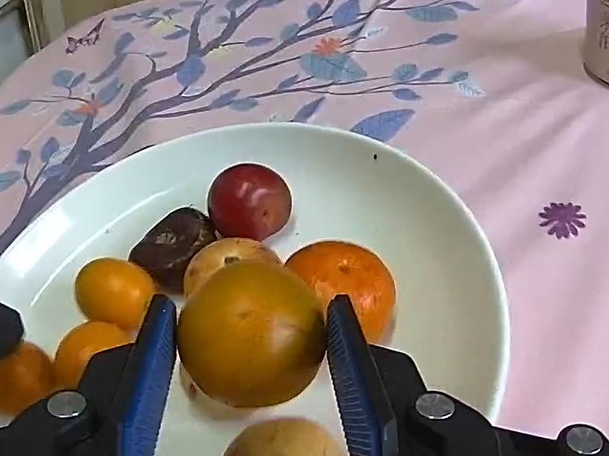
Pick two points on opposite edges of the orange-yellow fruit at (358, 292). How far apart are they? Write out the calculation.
True size: about 4.2 cm
Endpoints: (316, 242), (387, 327)
Size in pixels = sqrt((387 - 316)^2 + (327 - 242)^2) = 111 px
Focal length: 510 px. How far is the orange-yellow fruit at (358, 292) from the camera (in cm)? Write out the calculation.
Depth = focal length * true size / size in pixels = 510 * 4.2 / 111 = 19.3 cm
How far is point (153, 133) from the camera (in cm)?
38.6
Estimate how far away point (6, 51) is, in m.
1.42
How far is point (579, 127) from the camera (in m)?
0.27
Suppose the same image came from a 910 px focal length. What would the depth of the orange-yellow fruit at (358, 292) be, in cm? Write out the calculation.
Depth = focal length * true size / size in pixels = 910 * 4.2 / 111 = 34.4 cm
